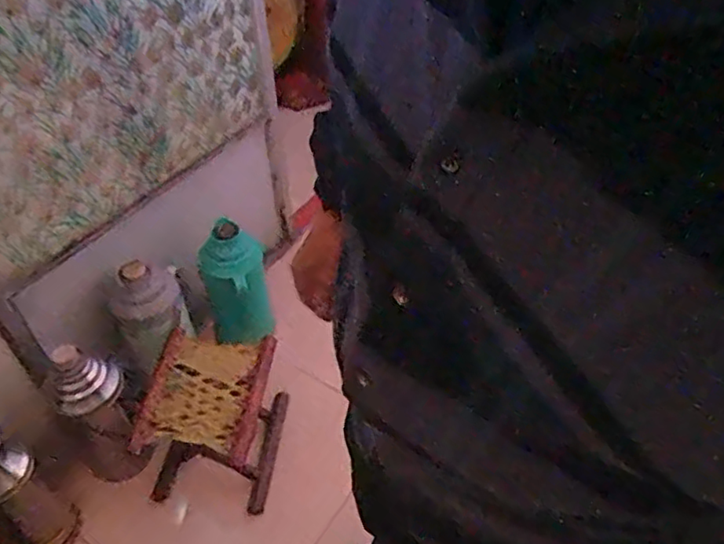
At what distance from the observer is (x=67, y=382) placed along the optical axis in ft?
3.83

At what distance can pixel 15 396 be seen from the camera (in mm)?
1121

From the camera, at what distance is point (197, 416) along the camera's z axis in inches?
49.05

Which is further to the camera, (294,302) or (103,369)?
(294,302)

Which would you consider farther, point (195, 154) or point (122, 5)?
point (195, 154)

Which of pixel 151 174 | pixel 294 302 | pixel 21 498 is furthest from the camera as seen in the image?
pixel 294 302

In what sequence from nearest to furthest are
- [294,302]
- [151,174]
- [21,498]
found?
[21,498] → [151,174] → [294,302]

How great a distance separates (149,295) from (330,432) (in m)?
0.52

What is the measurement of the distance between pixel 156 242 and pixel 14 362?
1.244ft

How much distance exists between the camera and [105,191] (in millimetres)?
1263

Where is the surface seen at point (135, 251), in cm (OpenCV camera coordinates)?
(-48.5, -4.5, 132.6)

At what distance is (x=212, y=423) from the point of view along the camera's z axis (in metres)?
1.25

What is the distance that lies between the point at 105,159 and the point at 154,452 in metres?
0.60

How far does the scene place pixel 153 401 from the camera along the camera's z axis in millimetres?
1228

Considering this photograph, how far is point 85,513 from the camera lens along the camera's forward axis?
47.81 inches

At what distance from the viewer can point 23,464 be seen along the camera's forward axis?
3.681ft

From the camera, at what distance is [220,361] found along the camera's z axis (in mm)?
1318

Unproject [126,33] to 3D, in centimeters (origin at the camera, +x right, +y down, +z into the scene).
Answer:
(-44.2, -44.8, 116.4)

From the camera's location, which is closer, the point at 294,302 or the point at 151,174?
the point at 151,174

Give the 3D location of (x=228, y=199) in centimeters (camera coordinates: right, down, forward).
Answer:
(-34.3, -18.6, 158.6)

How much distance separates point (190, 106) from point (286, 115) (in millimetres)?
355

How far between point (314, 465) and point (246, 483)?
0.16 m

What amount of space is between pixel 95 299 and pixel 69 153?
28.5cm
